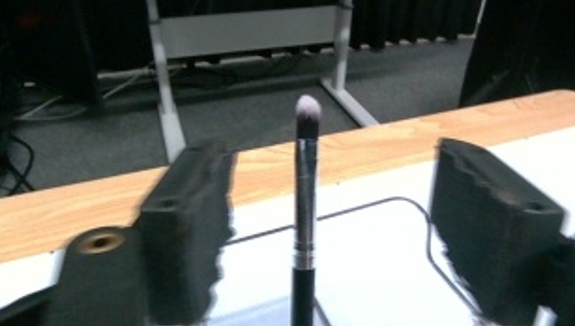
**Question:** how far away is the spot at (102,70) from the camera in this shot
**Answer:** 198.6 cm from the camera.

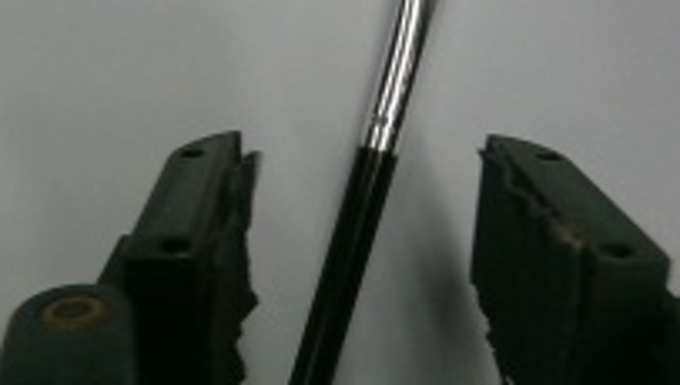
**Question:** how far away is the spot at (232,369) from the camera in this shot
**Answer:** 9.2 cm from the camera.

